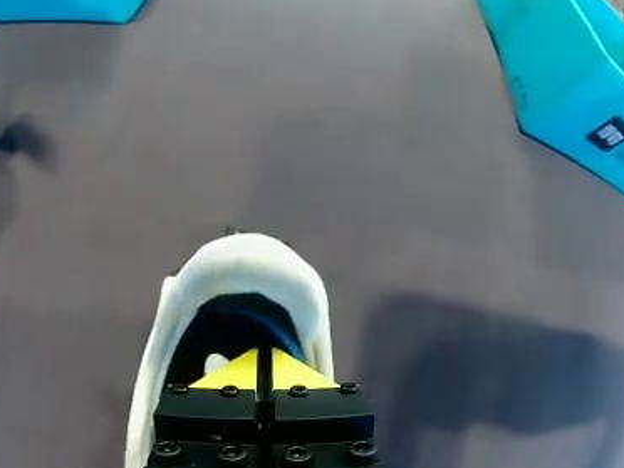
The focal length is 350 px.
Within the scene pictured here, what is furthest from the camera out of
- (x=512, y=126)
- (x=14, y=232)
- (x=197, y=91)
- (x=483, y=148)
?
(x=512, y=126)

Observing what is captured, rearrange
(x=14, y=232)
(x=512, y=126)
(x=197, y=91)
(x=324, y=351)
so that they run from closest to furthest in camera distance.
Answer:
(x=324, y=351) < (x=14, y=232) < (x=197, y=91) < (x=512, y=126)

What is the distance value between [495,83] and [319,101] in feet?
0.770

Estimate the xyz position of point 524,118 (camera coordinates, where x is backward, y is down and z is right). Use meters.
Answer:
(-0.324, -0.122, 0.237)

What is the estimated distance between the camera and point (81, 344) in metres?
0.172

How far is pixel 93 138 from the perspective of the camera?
8.14 inches

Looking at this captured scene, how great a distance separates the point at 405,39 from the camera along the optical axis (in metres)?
0.318

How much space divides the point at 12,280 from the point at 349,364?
0.227 metres

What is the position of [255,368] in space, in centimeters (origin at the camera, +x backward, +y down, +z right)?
(-9.5, 3.9, -1.5)

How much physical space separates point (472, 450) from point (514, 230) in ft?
0.625

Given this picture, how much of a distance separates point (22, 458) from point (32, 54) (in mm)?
324

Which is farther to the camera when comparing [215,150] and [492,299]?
[492,299]

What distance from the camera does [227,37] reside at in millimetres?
260

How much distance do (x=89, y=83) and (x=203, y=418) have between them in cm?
26.2

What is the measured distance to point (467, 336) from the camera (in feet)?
0.800

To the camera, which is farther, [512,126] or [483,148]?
[512,126]

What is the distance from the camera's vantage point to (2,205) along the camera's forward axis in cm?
17.5

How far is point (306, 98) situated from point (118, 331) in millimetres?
214

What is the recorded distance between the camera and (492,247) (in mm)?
272

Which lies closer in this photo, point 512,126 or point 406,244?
point 406,244

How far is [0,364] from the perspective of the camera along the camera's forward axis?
14.9cm

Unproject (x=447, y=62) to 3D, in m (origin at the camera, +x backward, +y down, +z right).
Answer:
(-0.326, -0.178, 0.149)

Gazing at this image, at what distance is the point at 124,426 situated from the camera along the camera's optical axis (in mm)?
166
